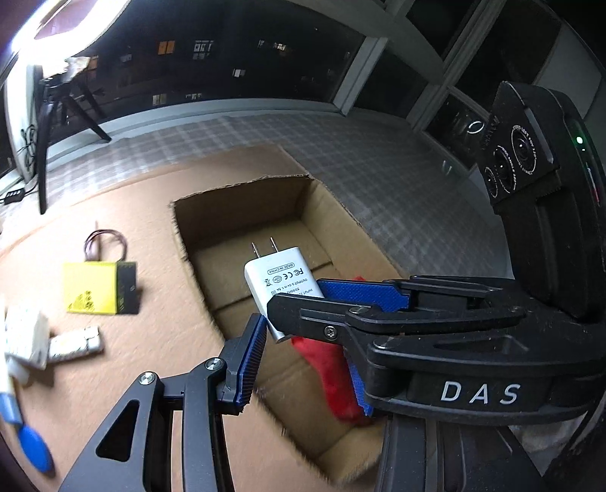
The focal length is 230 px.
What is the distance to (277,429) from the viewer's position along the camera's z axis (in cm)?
11.1

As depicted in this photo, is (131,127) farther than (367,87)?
No

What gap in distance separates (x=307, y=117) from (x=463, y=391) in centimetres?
67.7

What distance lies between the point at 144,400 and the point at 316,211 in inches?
10.11

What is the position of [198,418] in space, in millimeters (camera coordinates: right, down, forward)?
(-31, 47, 51)

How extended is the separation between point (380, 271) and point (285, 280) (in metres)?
0.142

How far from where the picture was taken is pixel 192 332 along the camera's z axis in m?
0.184

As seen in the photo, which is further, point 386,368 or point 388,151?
point 388,151

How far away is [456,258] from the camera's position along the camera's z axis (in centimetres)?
42.1

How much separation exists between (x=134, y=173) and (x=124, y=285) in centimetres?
19.3

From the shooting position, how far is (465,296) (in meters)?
0.099

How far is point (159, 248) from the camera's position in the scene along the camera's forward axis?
0.705 feet

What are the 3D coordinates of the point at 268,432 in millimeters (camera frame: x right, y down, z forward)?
(-31, 148, 156)

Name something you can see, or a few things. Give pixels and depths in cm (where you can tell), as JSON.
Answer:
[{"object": "round blue lid", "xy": [36, 449]}, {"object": "charger", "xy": [282, 282], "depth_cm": 12.7}]

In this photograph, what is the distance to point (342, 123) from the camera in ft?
2.085

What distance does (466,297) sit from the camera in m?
0.099

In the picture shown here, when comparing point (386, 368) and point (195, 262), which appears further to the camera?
point (195, 262)

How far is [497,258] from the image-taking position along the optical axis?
1.804 feet
